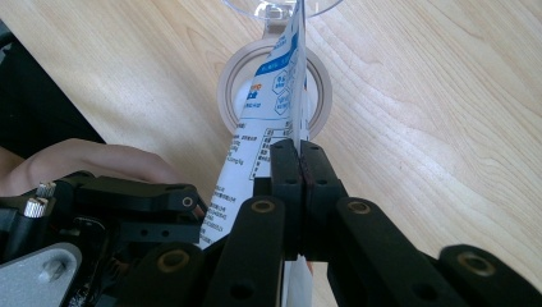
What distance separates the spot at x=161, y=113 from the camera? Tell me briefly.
Looking through the camera, the spot at x=161, y=113 is about 28.2 centimeters away.
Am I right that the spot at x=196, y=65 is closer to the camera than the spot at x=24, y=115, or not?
yes
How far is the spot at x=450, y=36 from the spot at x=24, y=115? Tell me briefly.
The spot at x=24, y=115 lies at a distance from the spot at x=450, y=36 of about 48.8 centimeters.
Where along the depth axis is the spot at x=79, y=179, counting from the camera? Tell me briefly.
The estimated depth of the spot at x=79, y=179 from the camera is 13.2 centimeters.
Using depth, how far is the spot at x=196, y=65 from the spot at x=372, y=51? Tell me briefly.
The spot at x=196, y=65 and the spot at x=372, y=51 sit about 18.0 centimeters from each other.
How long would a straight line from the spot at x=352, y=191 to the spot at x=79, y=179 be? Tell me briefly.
The spot at x=352, y=191 and the spot at x=79, y=179 sit about 23.3 centimeters from each other.
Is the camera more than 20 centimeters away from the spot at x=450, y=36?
yes
